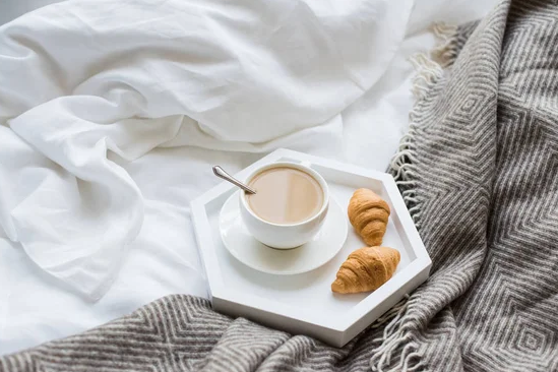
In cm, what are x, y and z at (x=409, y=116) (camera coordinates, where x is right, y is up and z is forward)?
(20, 11, 92)

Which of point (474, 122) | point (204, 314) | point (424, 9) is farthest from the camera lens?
point (424, 9)

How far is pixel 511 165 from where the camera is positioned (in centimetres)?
79

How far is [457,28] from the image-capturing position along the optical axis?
1046 millimetres

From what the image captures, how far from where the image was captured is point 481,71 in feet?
2.76

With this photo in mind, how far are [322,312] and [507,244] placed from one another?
251 millimetres

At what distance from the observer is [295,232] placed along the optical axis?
69 centimetres

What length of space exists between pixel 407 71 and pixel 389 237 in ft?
1.16

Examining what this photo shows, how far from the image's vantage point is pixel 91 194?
0.78 metres

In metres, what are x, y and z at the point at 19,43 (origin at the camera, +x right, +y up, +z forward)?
(-0.33, 0.18, 0.77)

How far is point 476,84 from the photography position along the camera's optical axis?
0.83 metres

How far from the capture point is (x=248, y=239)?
0.75 metres

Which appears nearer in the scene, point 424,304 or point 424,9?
point 424,304

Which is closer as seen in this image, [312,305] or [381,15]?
[312,305]

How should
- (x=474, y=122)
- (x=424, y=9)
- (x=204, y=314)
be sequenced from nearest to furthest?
(x=204, y=314), (x=474, y=122), (x=424, y=9)

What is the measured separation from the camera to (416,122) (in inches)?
35.1

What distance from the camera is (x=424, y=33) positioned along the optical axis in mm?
1070

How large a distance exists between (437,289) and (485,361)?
0.09 m

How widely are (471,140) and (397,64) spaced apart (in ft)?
0.86

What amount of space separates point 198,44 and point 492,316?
50 centimetres

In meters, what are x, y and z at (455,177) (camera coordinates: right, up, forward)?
(0.23, 0.01, 0.78)

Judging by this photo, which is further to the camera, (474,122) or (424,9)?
(424,9)

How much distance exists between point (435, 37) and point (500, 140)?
319 mm
